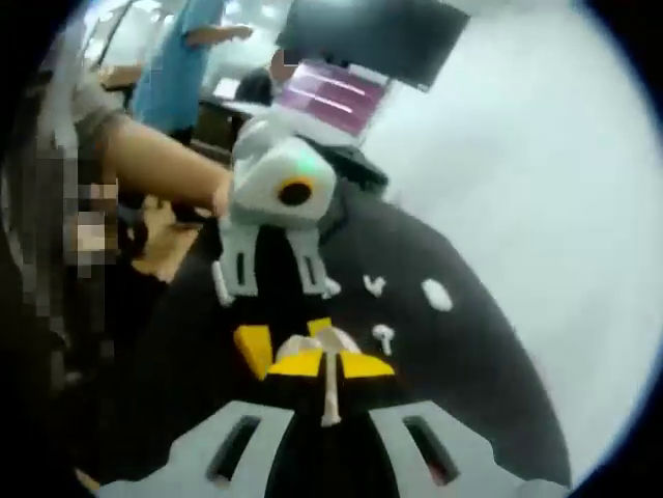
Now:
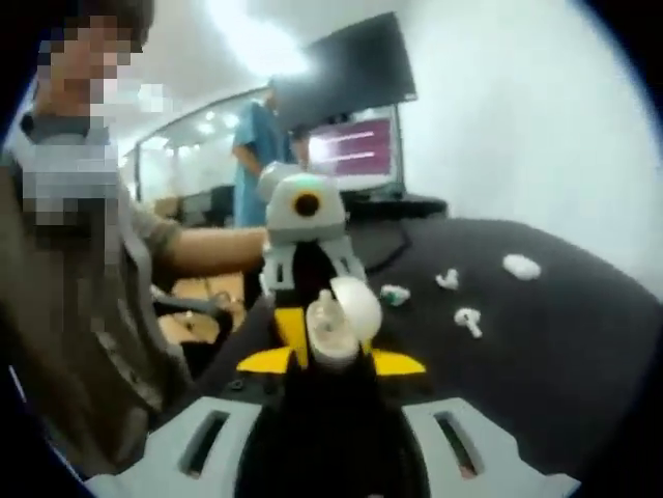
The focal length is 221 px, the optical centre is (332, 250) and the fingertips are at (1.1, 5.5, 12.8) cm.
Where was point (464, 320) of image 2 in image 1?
[380, 336]
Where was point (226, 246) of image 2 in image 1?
[166, 165]
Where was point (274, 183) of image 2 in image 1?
[262, 146]
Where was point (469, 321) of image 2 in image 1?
[384, 339]
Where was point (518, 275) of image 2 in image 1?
[432, 302]
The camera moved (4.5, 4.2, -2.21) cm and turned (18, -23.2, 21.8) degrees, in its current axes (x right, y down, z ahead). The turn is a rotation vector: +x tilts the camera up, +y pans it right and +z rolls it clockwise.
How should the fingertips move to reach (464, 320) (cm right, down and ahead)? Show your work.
Match in image 1: (380, 336)
Lens distortion: too large to triangulate
Depth ≈ 15.2 cm
Right of the camera ≈ 10.9 cm
Down from the camera ≈ 5.8 cm
Offset = (right, down, depth) - fingertips = (10.9, 5.8, 15.2) - (1.1, 5.5, 12.8) = (9.8, 0.3, 2.4) cm
Between the fingers? no
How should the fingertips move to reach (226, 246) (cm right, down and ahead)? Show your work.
Match in image 1: (166, 165)
Lens distortion: too large to triangulate
Depth ≈ 31.0 cm
Right of the camera ≈ -16.2 cm
Down from the camera ≈ -0.6 cm
Offset = (right, down, depth) - fingertips = (-16.2, -0.6, 31.0) - (1.1, 5.5, 12.8) = (-17.3, -6.1, 18.2) cm
Between the fingers? no
